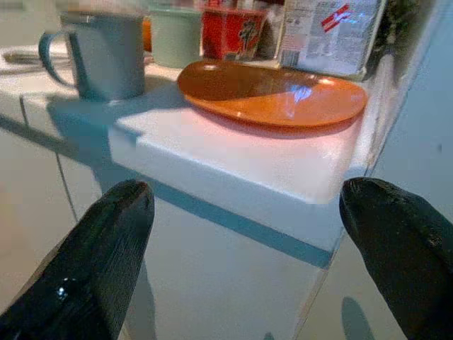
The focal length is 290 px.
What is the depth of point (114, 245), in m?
0.067
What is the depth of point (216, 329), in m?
0.336
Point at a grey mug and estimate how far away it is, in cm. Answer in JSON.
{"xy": [104, 42], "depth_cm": 27.2}
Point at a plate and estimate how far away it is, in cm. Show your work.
Position in the image: (282, 97)
Edge pixels: (178, 84), (363, 107)
Span in the image = √((363 − 178)² + (107 − 84)²) = 186 px
Physical span ≈ 20.1 cm
Distance = focal length × physical span ÷ span in the image = 290 × 20.1 ÷ 186 = 31.3 cm
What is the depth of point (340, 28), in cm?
40.9
